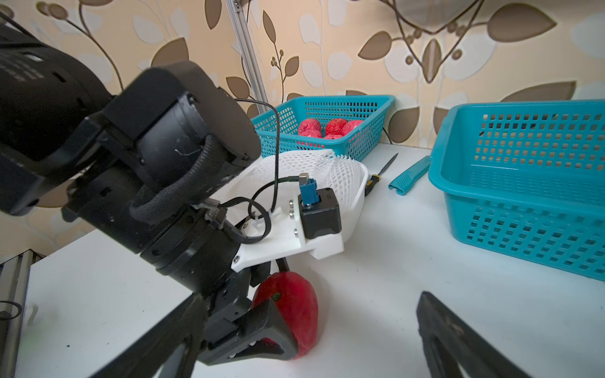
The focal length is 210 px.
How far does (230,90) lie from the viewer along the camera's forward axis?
0.771 meters

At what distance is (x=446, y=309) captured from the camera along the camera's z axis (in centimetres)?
8.3

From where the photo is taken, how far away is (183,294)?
0.320 m

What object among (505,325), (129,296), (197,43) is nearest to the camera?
(505,325)

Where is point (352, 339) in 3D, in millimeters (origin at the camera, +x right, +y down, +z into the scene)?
(48, 153, 226)

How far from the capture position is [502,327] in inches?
8.12

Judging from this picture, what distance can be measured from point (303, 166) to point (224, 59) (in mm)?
578

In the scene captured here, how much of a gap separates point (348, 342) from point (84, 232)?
73.7cm

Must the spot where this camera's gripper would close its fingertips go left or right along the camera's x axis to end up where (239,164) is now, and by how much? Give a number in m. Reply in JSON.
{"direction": "left", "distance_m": 0.044}

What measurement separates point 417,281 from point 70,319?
1.679 feet

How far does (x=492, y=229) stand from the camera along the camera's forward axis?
0.241 meters

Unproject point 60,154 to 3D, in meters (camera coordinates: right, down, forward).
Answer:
(-0.146, -0.017, 0.125)

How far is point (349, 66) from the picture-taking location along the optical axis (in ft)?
1.823

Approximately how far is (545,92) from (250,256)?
0.527m

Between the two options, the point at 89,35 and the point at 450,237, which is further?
the point at 89,35

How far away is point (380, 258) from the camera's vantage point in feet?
0.961

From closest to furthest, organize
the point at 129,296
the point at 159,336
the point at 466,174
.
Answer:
the point at 159,336
the point at 129,296
the point at 466,174

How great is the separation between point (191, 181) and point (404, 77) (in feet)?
1.702

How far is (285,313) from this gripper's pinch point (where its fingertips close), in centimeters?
13.0

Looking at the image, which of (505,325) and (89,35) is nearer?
(505,325)

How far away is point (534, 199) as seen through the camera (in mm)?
189

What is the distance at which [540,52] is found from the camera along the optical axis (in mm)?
342

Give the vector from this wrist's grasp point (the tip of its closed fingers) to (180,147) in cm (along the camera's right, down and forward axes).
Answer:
(-7.4, -7.1, 2.6)

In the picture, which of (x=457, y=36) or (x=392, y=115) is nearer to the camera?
(x=457, y=36)

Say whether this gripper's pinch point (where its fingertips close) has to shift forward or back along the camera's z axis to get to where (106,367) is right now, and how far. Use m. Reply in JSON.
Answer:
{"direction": "back", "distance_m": 0.036}

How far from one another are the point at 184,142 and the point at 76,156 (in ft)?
0.236

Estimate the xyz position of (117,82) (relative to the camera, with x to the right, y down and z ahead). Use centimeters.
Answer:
(-49.5, -24.9, 54.9)
